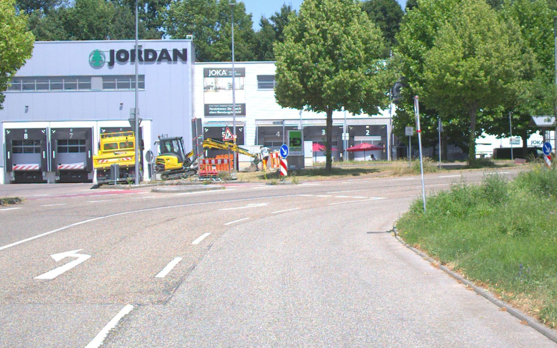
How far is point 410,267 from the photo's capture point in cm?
1685

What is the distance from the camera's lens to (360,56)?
61.4 m

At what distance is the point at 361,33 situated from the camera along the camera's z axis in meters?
61.8

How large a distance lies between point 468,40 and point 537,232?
4457 cm

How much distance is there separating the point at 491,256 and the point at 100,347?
7715mm

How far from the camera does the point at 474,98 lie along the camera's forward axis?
6423 centimetres

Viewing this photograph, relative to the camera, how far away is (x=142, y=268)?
16474 mm

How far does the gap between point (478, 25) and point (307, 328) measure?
53.9 metres

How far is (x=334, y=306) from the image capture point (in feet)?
40.9

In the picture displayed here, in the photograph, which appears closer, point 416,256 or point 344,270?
point 344,270

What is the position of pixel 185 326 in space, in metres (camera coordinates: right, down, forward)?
(-0.84, 1.37, 10.88)

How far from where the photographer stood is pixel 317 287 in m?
14.3

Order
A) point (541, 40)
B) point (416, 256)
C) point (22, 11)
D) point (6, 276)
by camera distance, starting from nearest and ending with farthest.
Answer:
point (6, 276), point (416, 256), point (22, 11), point (541, 40)

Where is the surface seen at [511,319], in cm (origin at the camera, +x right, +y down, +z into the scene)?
(224, 139, 1157)

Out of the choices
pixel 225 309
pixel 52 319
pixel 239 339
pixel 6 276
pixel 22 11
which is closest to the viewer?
pixel 239 339

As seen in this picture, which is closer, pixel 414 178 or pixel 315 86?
pixel 414 178

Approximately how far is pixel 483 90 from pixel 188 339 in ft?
177

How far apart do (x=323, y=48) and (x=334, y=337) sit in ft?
171

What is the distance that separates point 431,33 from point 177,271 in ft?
197

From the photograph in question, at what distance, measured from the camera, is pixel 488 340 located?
33.5 ft

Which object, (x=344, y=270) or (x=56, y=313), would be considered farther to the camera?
(x=344, y=270)

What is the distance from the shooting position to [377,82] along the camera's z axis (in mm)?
62040

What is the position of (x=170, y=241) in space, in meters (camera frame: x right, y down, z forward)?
(-1.94, 1.21, 21.64)
